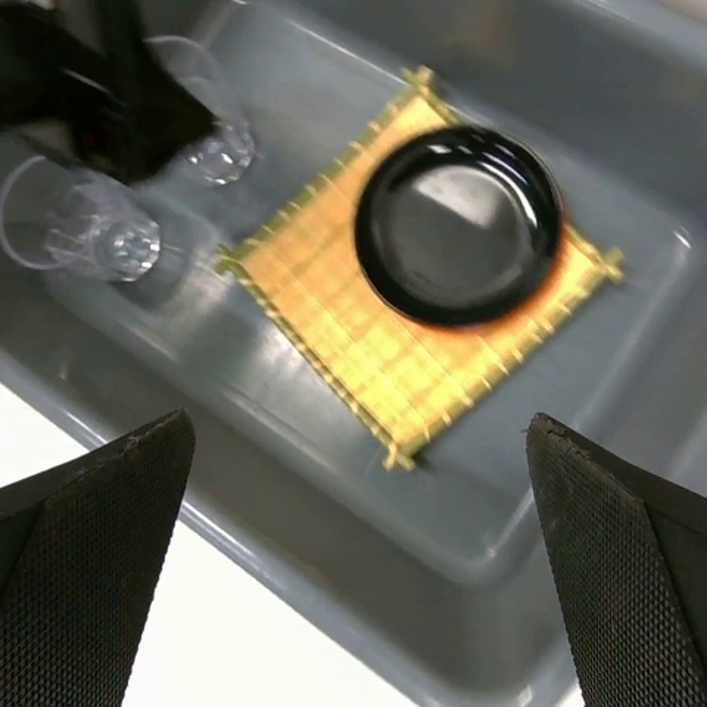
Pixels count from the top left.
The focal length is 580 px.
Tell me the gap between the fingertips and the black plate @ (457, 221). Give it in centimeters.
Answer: Roughly 31.1 cm
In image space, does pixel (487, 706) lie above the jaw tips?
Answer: No
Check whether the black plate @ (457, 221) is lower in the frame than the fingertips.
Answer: No
